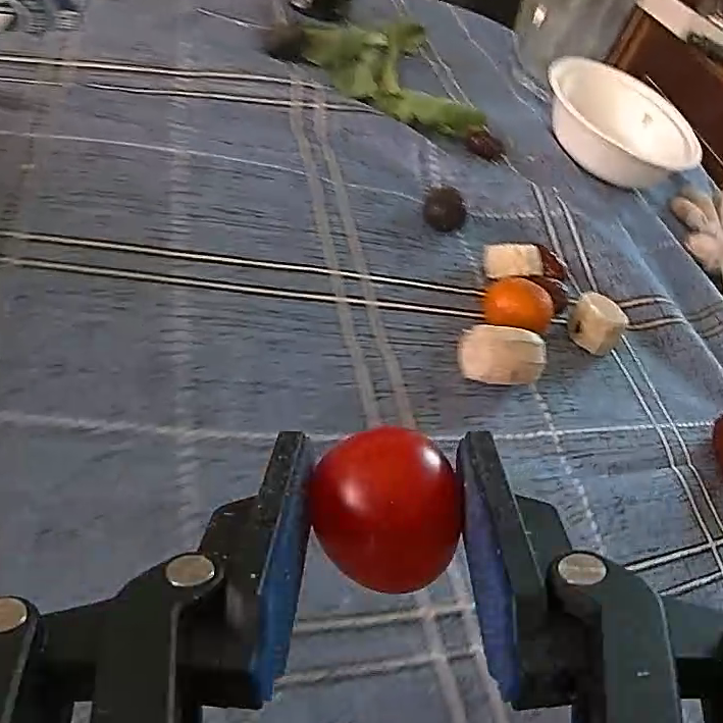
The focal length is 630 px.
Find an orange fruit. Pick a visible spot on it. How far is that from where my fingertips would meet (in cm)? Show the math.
Where the fingertips would meet: at (385, 450), depth ≈ 13.1 cm
Orange fruit: at (516, 301), depth ≈ 29.1 cm
Forward = object depth - fingertip depth = 29.1 - 13.1 = 16.0 cm
Right of the fingertips ≈ 6.1 cm
Down from the fingertips ≈ -2.8 cm
Straight-line distance = sqrt(forward^2 + right^2 + down^2) = sqrt(16.0^2 + 6.1^2 + (-2.8)^2) = 17.4 cm
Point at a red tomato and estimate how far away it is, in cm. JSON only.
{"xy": [385, 499], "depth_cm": 10.2}
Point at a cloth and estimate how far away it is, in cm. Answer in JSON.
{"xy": [187, 255], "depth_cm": 25.8}
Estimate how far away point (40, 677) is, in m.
0.059
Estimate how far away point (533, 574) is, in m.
0.078
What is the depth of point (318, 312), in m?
0.265
